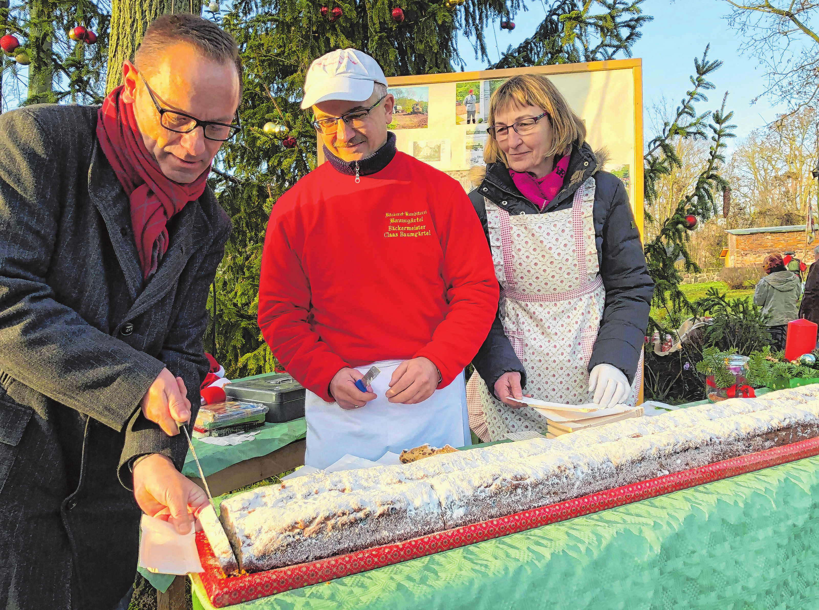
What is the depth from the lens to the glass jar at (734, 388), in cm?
239.1
